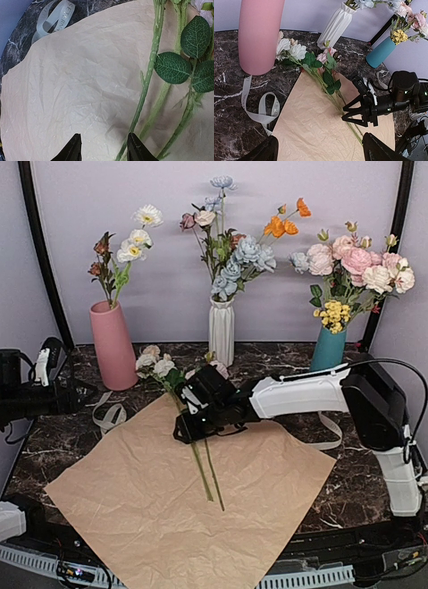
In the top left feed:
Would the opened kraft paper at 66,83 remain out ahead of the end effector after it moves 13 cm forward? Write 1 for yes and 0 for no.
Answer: 0
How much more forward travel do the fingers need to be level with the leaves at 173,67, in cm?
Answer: ~2.9 cm.
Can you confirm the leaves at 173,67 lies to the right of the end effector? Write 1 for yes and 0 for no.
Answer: 1
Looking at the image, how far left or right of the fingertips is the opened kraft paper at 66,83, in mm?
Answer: Left: 53 mm.
